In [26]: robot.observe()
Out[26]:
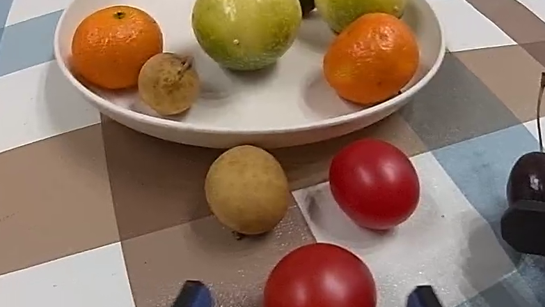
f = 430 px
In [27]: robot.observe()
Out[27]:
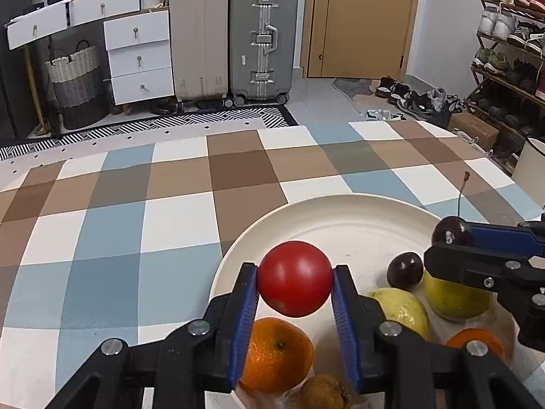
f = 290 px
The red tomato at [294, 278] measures 3.1 centimetres across.
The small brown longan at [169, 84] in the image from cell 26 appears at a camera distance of 18.6 centimetres.
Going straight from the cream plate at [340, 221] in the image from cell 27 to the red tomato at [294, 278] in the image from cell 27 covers 16.4 centimetres.
